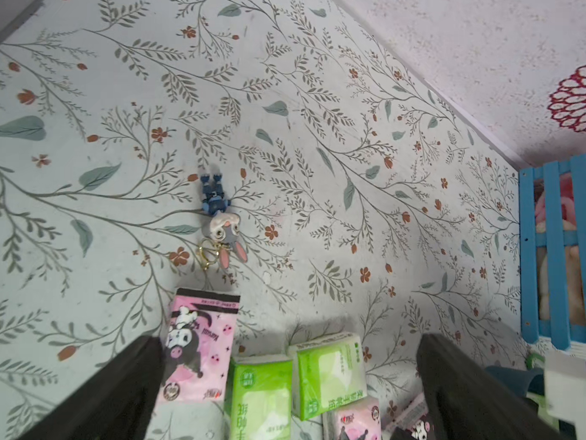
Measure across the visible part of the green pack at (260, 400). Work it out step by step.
True size ≈ 5.2 cm
Edge pixels: (228, 399), (290, 401)
Size in the image = √((290 - 228)² + (401 - 399)²) = 62 px
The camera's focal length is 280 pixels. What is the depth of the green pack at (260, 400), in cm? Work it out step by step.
Distance from the camera = focal length × true size / size in the image = 280 × 5.2 / 62 = 23.5 cm
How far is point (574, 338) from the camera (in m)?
0.408
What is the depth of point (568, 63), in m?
0.433
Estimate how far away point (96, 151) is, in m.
0.233
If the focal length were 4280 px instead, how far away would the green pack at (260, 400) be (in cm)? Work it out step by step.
Distance from the camera = focal length × true size / size in the image = 4280 × 5.2 / 62 = 359.0 cm
